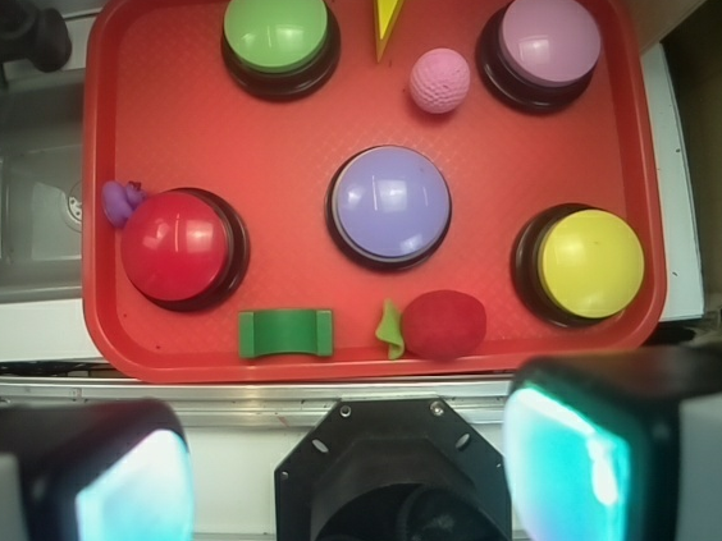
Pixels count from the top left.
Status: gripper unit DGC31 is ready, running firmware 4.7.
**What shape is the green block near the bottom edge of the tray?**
It is shaped like a small bridge, with a curved dip between two raised ends.

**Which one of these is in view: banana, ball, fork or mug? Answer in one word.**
Ball

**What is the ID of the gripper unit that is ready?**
The gripper unit's ID is DGC31.

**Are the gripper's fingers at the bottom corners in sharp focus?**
No, the gripper's fingers look blurry.

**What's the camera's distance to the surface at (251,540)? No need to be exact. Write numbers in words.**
Twenty-eight centimetres

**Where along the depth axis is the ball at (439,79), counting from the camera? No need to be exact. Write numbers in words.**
Twenty-eight centimetres

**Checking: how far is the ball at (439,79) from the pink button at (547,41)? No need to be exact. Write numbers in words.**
Eight centimetres

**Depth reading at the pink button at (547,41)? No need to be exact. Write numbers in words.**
Twenty-eight centimetres

